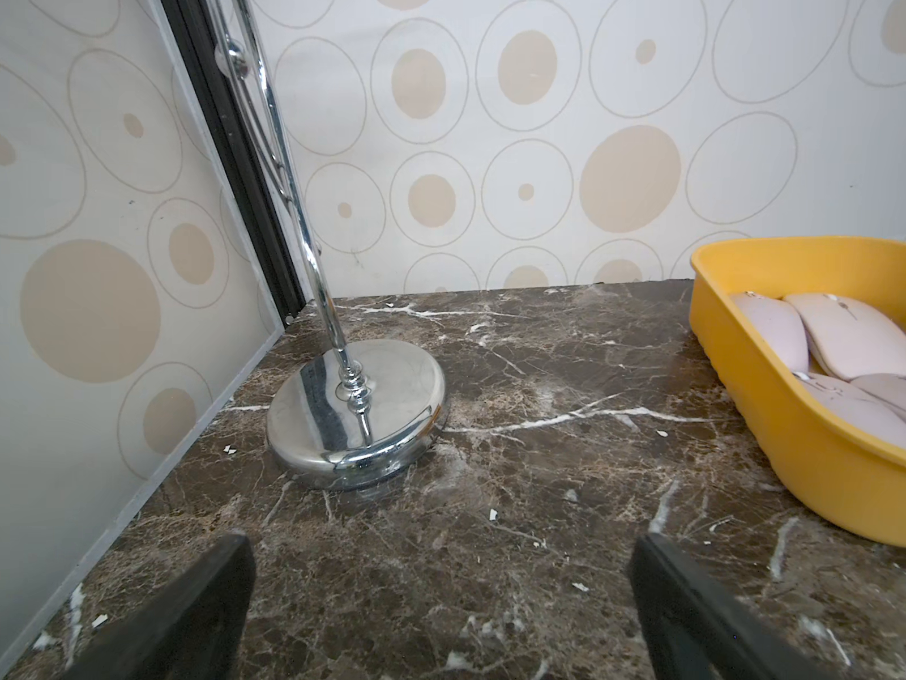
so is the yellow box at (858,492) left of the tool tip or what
Nope.
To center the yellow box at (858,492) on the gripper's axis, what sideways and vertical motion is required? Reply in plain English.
The alignment correction needed for the yellow box at (858,492) in the gripper's frame is 193 mm to the right and 49 mm down.
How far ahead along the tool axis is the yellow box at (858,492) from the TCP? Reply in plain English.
The gripper's remaining advance to be level with the yellow box at (858,492) is 64 mm.
